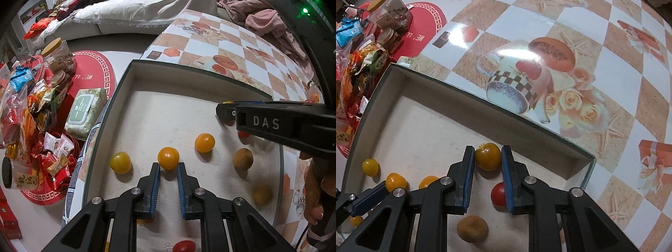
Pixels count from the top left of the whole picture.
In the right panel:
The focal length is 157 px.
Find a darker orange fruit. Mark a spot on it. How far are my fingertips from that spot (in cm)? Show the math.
Where the fingertips would meet: pixel (488, 154), depth ≈ 12.9 cm
Darker orange fruit: pixel (487, 156), depth ≈ 11.2 cm
Forward = object depth - fingertip depth = 11.2 - 12.9 = -1.7 cm
Right of the fingertips ≈ 0.0 cm
Down from the fingertips ≈ -0.3 cm
Distance = √(forward² + right² + down²) = √((-1.7)² + 0.0² + (-0.3)²) = 1.7 cm
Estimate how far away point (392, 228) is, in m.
0.041
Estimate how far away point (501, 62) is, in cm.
15.5
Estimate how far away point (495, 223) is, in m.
0.112
